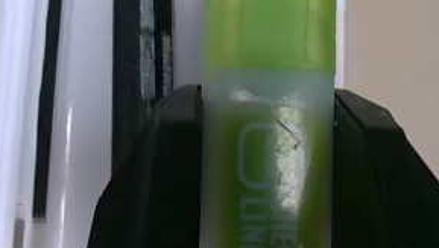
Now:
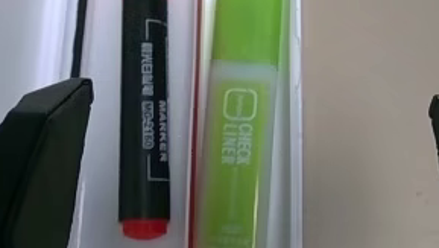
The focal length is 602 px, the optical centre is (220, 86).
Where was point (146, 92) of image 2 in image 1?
[145, 25]
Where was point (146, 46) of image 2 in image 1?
out of view
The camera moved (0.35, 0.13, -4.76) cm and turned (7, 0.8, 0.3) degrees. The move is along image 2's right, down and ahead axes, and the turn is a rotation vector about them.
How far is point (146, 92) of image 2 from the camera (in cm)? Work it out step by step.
In image 1: (145, 25)
Lens distortion: small
With the camera's turn undone = (145, 25) rotated by (-7, -0.8, -0.3) degrees = (137, 99)
Shift in x = 137 − 146 = -9 px, too small to triangulate
Depth ≈ 21.7 cm
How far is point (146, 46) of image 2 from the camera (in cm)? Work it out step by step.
In image 1: out of view, so can't triangulate
Depth ≈ 22.3 cm
